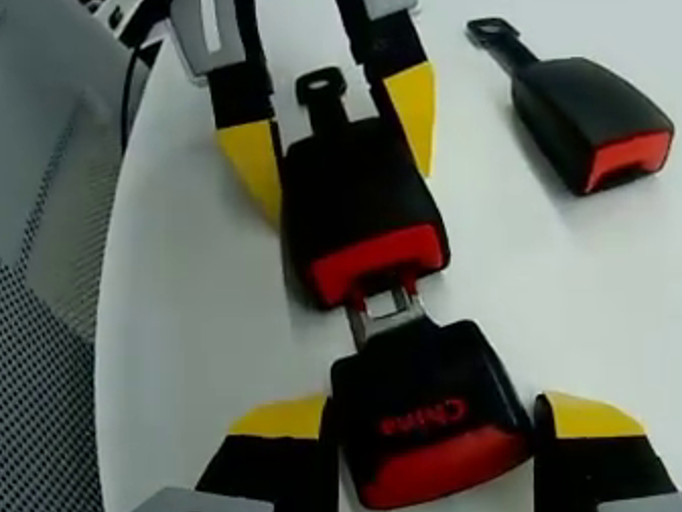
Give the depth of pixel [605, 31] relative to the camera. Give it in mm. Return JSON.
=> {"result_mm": 222}
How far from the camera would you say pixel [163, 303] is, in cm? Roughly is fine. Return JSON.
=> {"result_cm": 17}
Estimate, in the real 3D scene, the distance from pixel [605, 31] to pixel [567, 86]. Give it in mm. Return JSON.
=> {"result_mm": 128}
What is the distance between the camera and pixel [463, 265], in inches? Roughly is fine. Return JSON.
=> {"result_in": 6}
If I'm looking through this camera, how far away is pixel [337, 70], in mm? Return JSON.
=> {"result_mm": 231}
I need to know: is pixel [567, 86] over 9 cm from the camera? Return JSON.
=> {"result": true}
